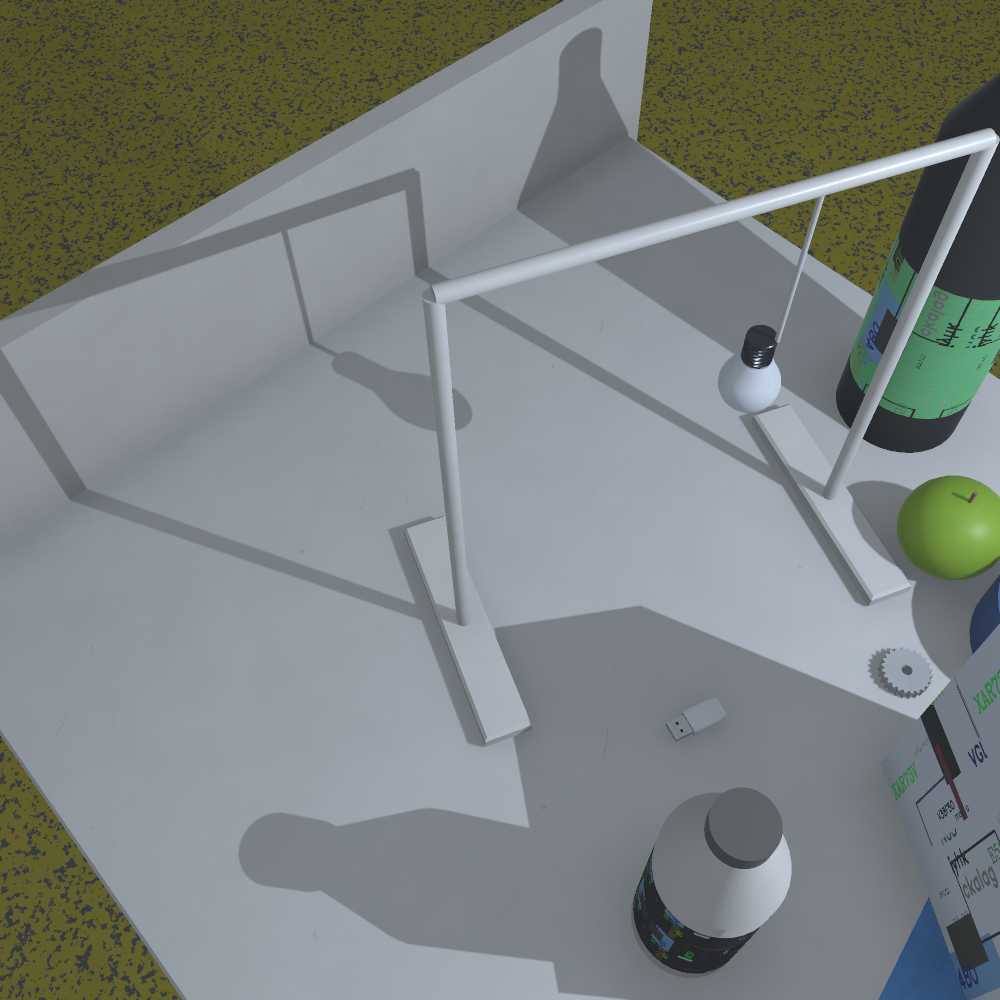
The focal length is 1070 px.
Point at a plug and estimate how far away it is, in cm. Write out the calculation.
Position in the image: (697, 719)
Endpoints: (670, 732), (721, 707)
Size in pixels = √((721 - 670)² + (732 - 707)²) = 57 px
Actual size ≈ 3.5 cm
Distance from the camera = focal length · actual size / size in pixels = 1070 · 3.5 / 57 = 65.7 cm
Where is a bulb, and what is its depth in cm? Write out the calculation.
Position in the image: (751, 373)
Endpoints: (721, 369), (778, 369)
Size in pixels = 778 - 721 = 57 px
Actual size ≈ 3.0 cm
Distance from the camera = focal length · actual size / size in pixels = 1070 · 3.0 / 57 = 56.3 cm
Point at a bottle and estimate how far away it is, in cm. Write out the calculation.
Position in the image: (711, 881)
Endpoints: (650, 857), (777, 908)
Size in pixels = √((777 - 650)² + (908 - 857)²) = 137 px
Actual size ≈ 5.8 cm
Distance from the camera = focal length · actual size / size in pixels = 1070 · 5.8 / 137 = 45.3 cm
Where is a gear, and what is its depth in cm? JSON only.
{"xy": [901, 680], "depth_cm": 65.5}
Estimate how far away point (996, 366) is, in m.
1.830
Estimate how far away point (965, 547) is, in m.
0.656
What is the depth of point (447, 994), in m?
0.571
